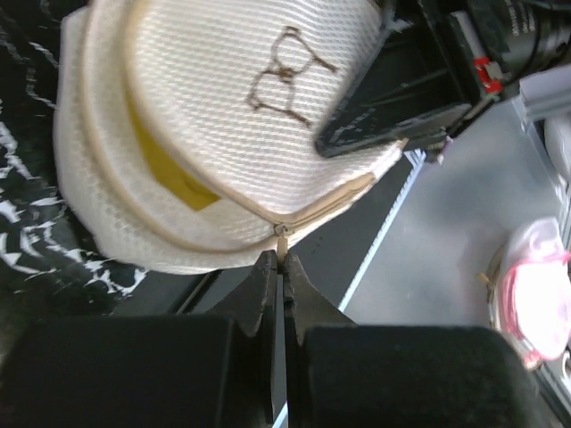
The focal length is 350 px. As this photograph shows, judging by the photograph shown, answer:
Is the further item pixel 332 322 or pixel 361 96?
pixel 361 96

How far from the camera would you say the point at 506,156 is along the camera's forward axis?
1.914 feet

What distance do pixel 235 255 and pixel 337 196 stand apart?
57 millimetres

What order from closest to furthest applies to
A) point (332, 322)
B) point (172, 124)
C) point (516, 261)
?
point (332, 322) < point (172, 124) < point (516, 261)

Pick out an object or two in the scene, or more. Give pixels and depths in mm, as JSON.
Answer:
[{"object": "laundry bag", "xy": [223, 107], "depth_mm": 161}, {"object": "mustard bra", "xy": [166, 166], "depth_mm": 161}]

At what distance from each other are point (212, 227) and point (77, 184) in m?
0.07

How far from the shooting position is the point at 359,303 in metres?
0.36

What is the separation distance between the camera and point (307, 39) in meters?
0.18

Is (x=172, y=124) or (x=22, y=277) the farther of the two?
(x=22, y=277)

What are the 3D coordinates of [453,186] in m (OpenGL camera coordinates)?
(0.232, 0.043, -0.482)

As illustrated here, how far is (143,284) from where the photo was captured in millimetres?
245

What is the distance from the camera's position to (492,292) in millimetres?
488

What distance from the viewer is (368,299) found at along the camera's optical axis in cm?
36.7

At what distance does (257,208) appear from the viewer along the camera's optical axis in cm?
15.9

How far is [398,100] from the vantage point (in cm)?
19.1

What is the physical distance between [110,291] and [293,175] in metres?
0.15

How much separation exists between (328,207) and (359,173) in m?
0.03

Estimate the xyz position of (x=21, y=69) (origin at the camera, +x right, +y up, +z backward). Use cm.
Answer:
(-16.5, 9.2, -21.4)
